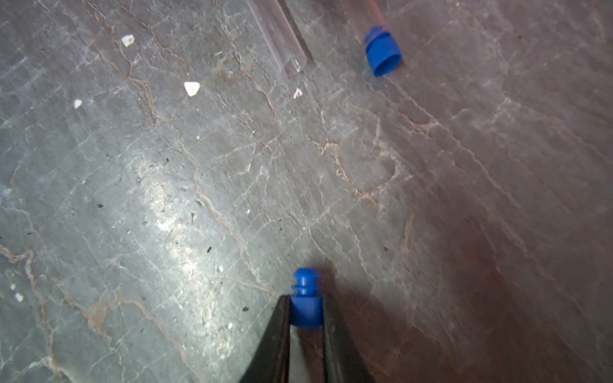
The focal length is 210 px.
Prompt: What's the actual width across the small bright blue ribbed stopper at <306, 308>? Answer in inches.
Response: around 0.5in

Prompt: depth from camera for the small bright blue ribbed stopper at <306, 308>
Answer in inches.
Response: around 3.4in

